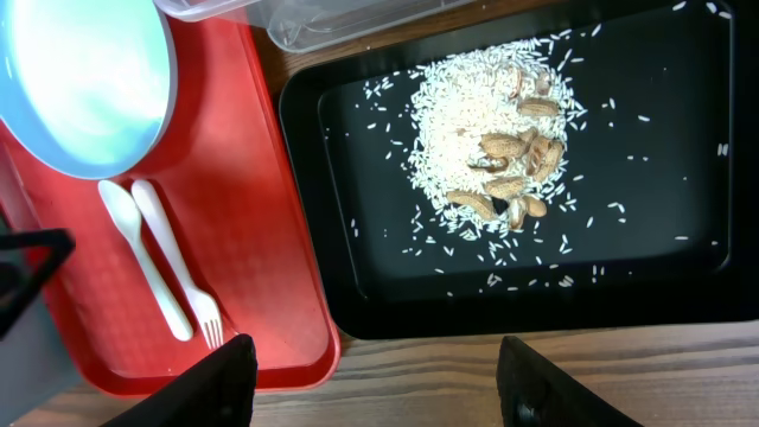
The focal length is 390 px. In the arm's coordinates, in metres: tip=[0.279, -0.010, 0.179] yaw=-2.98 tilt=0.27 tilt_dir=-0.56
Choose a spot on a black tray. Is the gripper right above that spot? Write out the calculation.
Black tray: at (668, 58)
Going straight down, the gripper lands at: (431, 198)
Gap right in the picture ≈ 0.132 m
Gap up in the picture ≈ 0.090 m
Picture right, in the arm's axes = (cos(yaw), sin(yaw)) = (cos(-2.98), sin(-2.98)) = (-0.987, -0.161)
Picture up, in the arm's axes = (-sin(yaw), cos(yaw)) = (0.161, -0.987)
Move = gap right × picture right + gap up × picture up = 0.132 × (-0.987, -0.161) + 0.090 × (0.161, -0.987) = (-0.116, -0.110) m
New position = tip + move = (0.279, -0.010) + (-0.116, -0.110) = (0.163, -0.120) m
Distance to move = √((-0.116)² + (-0.110)²) = 0.160 m
Lined up (within 0.02 m)? 0.160 ≥ 0.02, so no
